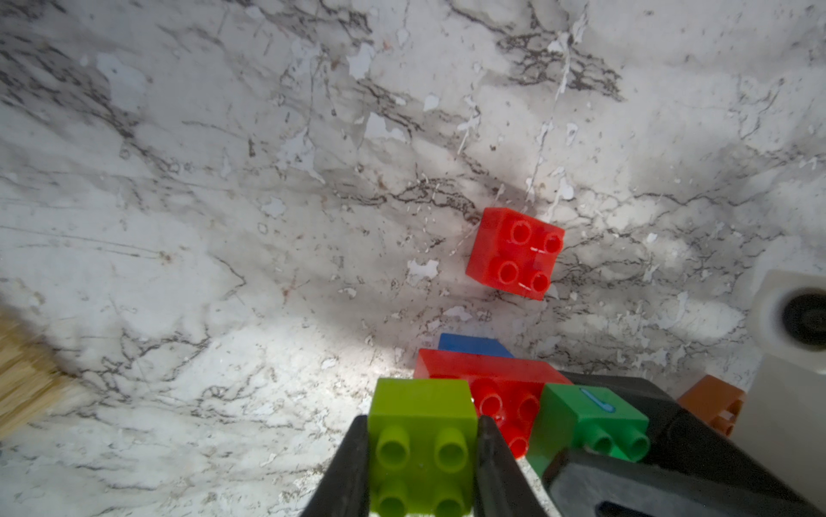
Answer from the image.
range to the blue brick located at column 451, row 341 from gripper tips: 2 inches
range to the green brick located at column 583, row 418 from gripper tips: 2 inches
